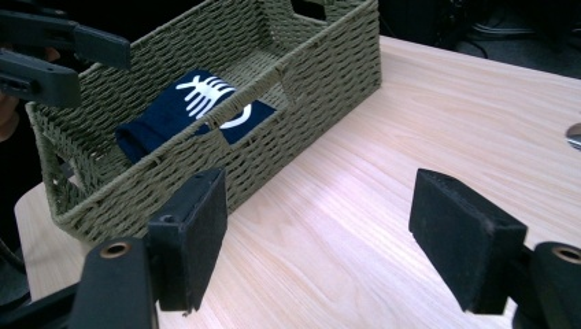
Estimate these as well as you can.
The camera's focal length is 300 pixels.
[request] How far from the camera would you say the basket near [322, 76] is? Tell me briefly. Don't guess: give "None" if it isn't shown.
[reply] In this image, the depth of the basket near [322, 76] is roughly 33.5 cm.
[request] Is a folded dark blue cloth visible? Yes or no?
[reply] Yes.
